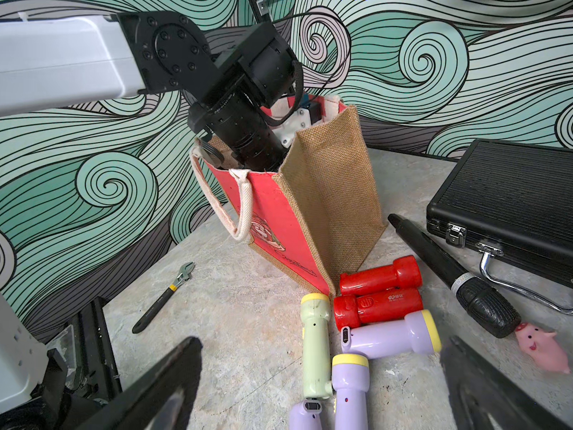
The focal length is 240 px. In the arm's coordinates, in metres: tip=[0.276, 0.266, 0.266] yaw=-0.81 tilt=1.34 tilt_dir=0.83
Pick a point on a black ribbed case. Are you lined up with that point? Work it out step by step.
Black ribbed case: pixel (561, 205)
Spot straight below the gripper: below the image
Gap right in the image: about 0.288 m
Gap up in the image: about 0.217 m
Image right, in the arm's axes = (cos(yaw), sin(yaw)) = (cos(-0.81), sin(-0.81)) = (0.689, -0.724)
Image up, in the arm's axes = (-sin(yaw), cos(yaw)) = (0.724, 0.689)
Move = gap right * image right + gap up * image up = 0.288 * (0.689, -0.724) + 0.217 * (0.724, 0.689) = (0.356, -0.059) m
Target = tip + move = (0.276, 0.266) + (0.356, -0.059) = (0.632, 0.207) m
Length of the move = sqrt(0.356^2 + (-0.059)^2) = 0.361 m
Lined up (within 0.02 m)? 0.361 >= 0.02, so no
